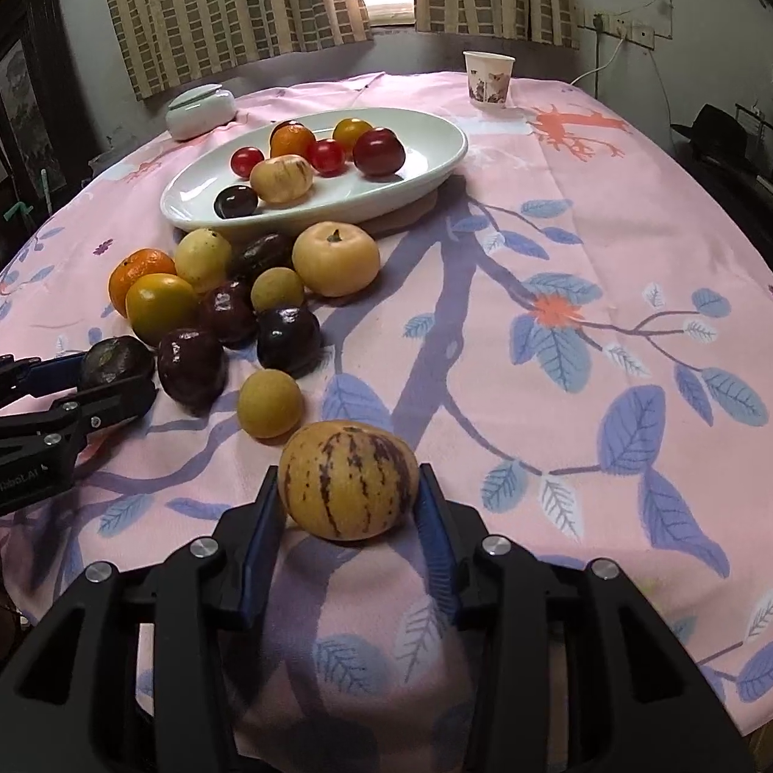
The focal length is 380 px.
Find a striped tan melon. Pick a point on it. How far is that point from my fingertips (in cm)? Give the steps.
Where the fingertips would meet: at (356, 485), depth ≈ 12.9 cm
Striped tan melon: at (346, 477), depth ≈ 9.6 cm
Ahead = object depth - fingertip depth = 9.6 - 12.9 = -3.3 cm
Right of the fingertips ≈ -0.3 cm
Down from the fingertips ≈ -1.2 cm
Total distance = sqrt(ahead^2 + right^2 + down^2) = sqrt((-3.3)^2 + (-0.3)^2 + (-1.2)^2) = 3.5 cm
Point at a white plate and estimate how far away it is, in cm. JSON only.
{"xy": [434, 144], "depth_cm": 27.1}
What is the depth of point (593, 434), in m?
0.119
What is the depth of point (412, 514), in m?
0.113
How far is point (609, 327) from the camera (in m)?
0.146
